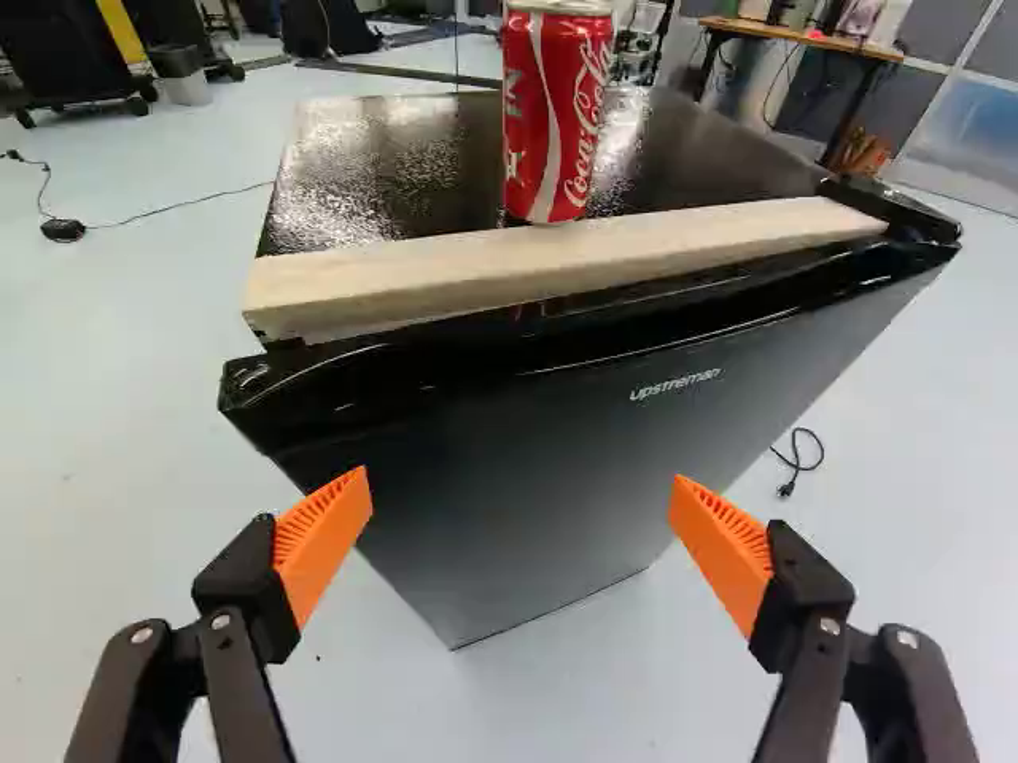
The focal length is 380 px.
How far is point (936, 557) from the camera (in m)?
0.96
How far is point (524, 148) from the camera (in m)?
0.22
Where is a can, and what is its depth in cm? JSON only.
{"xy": [559, 110], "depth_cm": 20.1}
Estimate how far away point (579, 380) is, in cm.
24.0
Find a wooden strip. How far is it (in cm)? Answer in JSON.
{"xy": [559, 263], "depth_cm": 22.6}
